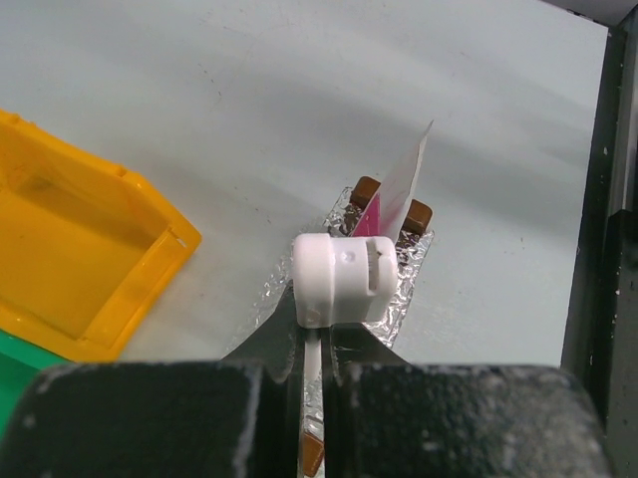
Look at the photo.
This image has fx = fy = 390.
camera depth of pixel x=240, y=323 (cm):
31.3
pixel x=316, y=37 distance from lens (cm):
46.1
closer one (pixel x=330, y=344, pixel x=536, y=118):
pixel x=330, y=344
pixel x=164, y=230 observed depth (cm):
30.3
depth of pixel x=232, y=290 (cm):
32.4
